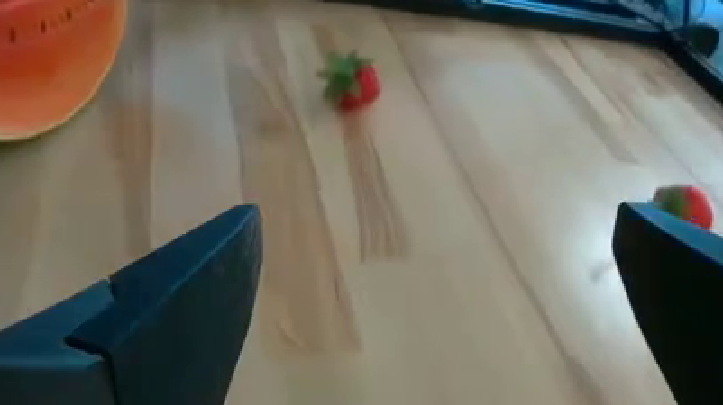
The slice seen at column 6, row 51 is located 0.24 meters from the end effector's fingertips.
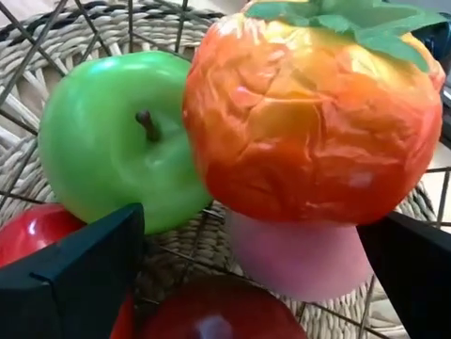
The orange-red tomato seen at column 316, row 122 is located 0.05 meters from the end effector's fingertips.
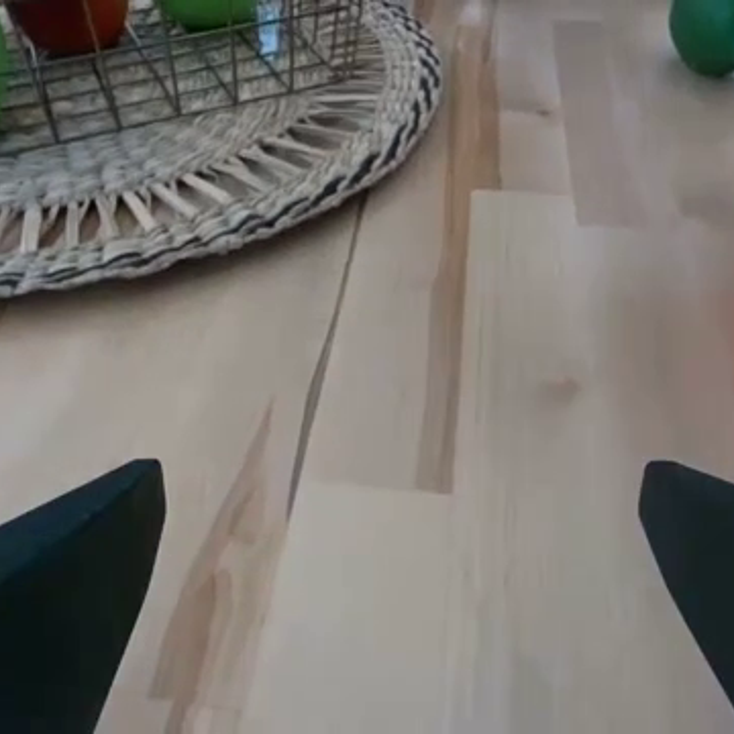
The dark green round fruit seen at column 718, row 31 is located 0.35 meters from the end effector's fingertips.
